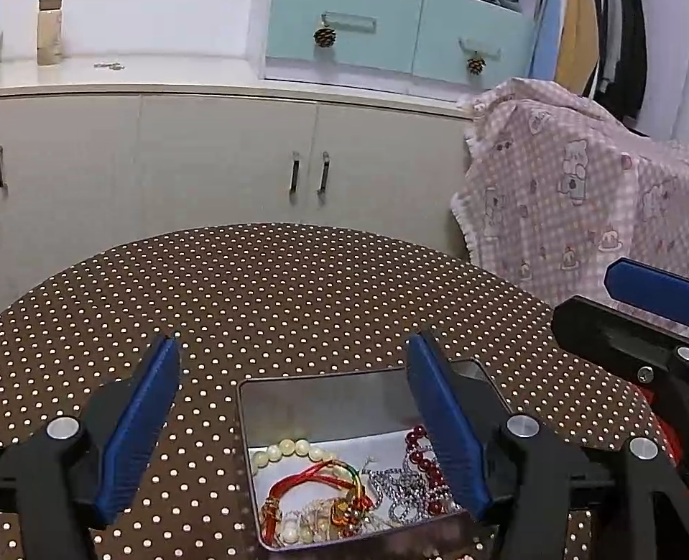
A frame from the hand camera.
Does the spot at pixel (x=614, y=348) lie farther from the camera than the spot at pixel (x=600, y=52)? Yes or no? No
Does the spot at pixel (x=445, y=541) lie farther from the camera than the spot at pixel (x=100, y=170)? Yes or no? No
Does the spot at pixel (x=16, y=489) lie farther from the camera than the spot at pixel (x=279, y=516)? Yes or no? No
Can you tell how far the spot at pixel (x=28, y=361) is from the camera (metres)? Around 0.256m
